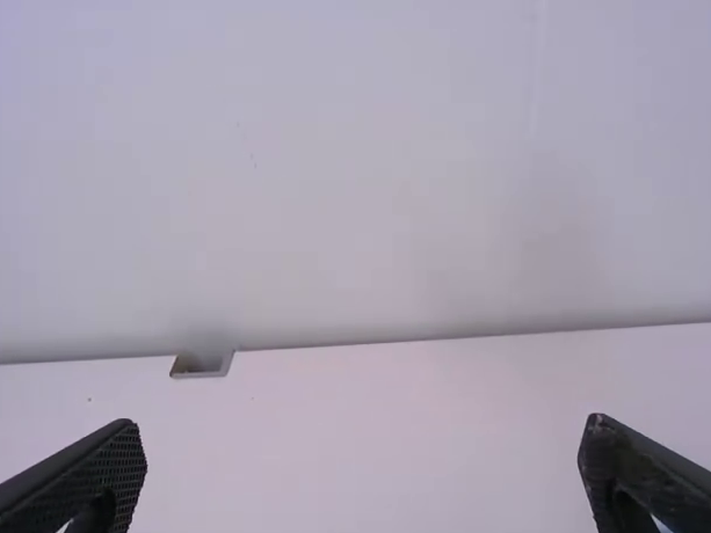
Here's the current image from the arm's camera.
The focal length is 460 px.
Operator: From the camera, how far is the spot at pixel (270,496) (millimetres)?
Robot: 353 millimetres
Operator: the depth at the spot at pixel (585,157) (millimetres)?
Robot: 340 millimetres
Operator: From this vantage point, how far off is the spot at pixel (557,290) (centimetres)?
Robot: 42.1 centimetres
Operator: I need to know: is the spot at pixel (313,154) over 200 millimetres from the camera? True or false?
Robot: true
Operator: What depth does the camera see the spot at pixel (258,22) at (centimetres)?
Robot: 30.4 centimetres
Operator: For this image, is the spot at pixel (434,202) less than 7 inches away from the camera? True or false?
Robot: false
